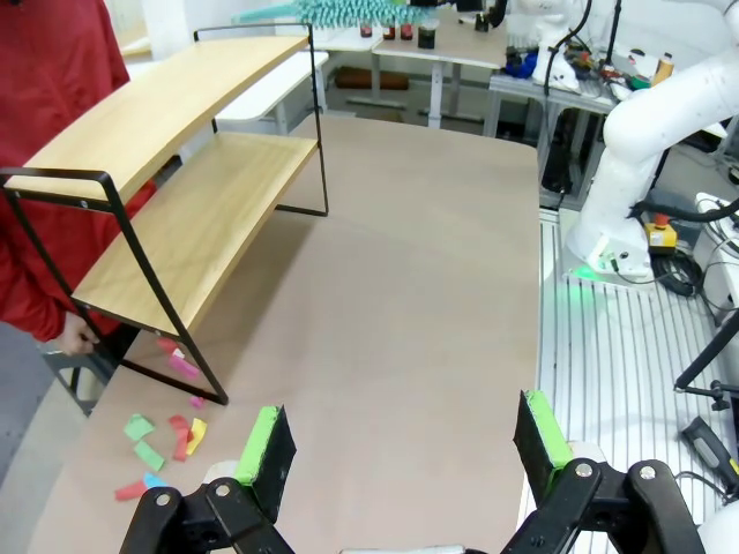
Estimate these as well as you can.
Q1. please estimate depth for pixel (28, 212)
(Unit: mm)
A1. 498

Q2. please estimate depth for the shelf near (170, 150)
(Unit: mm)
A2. 322

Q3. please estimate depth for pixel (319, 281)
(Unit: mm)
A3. 669

